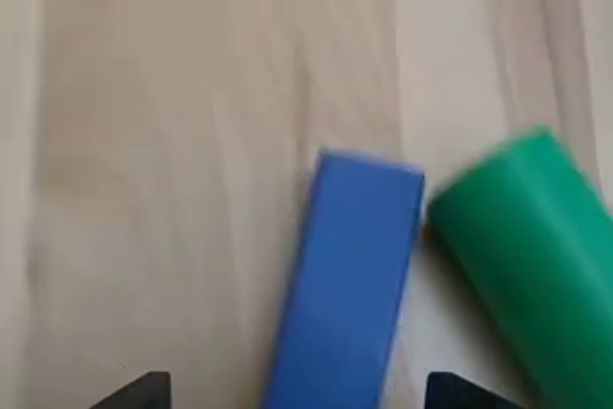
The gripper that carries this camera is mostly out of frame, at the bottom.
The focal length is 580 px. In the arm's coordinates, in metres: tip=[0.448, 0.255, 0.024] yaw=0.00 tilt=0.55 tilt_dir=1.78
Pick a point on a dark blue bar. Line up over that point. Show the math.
Dark blue bar: at (338, 333)
Where the gripper would land: (303, 390)
Error right in the picture ≈ 0.007 m
Error up in the picture ≈ 0.012 m
Picture right, in the arm's axes = (cos(yaw), sin(yaw)) = (cos(0.00), sin(0.00)) = (1.000, 0.000)
Picture up, in the arm's axes = (-sin(yaw), cos(yaw)) = (0.000, 1.000)
Move = error right × picture right + error up × picture up = 0.007 × (1.000, 0.000) + 0.012 × (0.000, 1.000) = (0.007, 0.012) m
Target = tip + move = (0.448, 0.255) + (0.007, 0.012) = (0.455, 0.267) m
Distance to move = √(0.007² + 0.012²) = 0.014 m
Lined up before the move (within 0.02 m)? 0.014 < 0.02, so yes
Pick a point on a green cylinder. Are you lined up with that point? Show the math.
Green cylinder: at (578, 290)
Where the gripper would land: (303, 390)
Error right in the picture ≈ 0.053 m
Error up in the picture ≈ 0.019 m
Picture right, in the arm's axes = (cos(yaw), sin(yaw)) = (cos(0.00), sin(0.00)) = (1.000, 0.000)
Picture up, in the arm's axes = (-sin(yaw), cos(yaw)) = (0.000, 1.000)
Move = error right × picture right + error up × picture up = 0.053 × (1.000, 0.000) + 0.019 × (0.000, 1.000) = (0.053, 0.019) m
Target = tip + move = (0.448, 0.255) + (0.053, 0.019) = (0.501, 0.274) m
Distance to move = √(0.053² + 0.019²) = 0.056 m
Lined up (within 0.02 m)? 0.056 ≥ 0.02, so no
